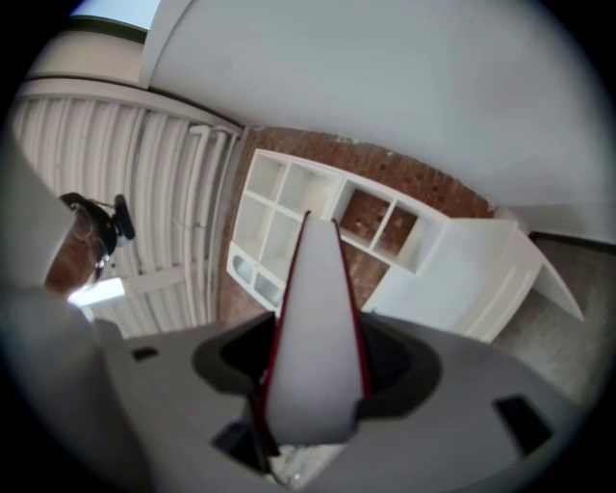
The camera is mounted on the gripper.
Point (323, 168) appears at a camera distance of 63.1cm.
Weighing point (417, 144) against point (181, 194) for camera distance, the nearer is point (417, 144).
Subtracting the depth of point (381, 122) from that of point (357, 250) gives 40.5cm.
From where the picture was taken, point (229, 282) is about 169.7cm away.
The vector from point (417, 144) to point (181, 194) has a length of 211.4cm.
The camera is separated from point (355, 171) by 84.2cm.
